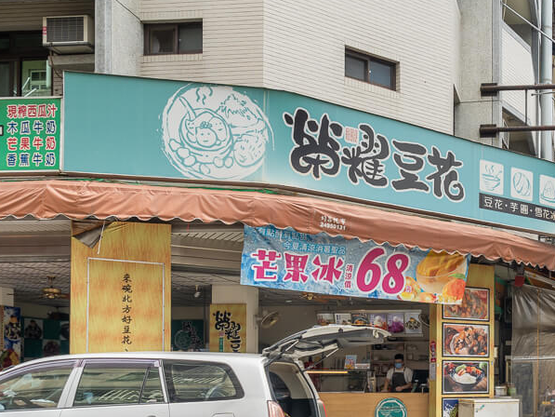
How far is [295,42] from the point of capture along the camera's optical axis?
15525mm

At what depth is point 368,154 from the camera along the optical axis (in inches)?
580

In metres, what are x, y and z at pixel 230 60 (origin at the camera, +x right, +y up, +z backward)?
(-0.79, 2.49, -15.28)

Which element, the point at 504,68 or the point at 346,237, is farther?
the point at 504,68

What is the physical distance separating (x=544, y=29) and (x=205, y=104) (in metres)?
16.0

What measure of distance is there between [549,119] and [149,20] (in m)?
13.1

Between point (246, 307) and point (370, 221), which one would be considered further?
point (246, 307)

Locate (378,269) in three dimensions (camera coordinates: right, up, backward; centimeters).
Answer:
(166, -100, -1461)

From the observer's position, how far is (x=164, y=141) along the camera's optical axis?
43.5 feet

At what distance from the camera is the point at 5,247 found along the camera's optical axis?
14.2m

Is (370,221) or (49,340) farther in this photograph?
(49,340)

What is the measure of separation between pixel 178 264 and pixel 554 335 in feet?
27.1

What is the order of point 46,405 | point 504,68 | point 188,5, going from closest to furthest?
1. point 46,405
2. point 188,5
3. point 504,68

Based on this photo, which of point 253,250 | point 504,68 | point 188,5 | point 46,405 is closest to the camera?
point 46,405

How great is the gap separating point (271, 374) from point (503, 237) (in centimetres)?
731

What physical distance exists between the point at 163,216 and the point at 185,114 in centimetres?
180

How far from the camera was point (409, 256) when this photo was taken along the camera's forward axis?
1500 centimetres

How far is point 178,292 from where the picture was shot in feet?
64.0

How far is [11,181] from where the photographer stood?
42.5 ft

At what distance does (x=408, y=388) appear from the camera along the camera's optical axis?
17206 mm

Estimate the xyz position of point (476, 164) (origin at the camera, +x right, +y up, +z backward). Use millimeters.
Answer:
(3651, 813, -16232)

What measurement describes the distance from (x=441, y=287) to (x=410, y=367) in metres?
3.10

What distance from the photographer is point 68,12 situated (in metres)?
16.0
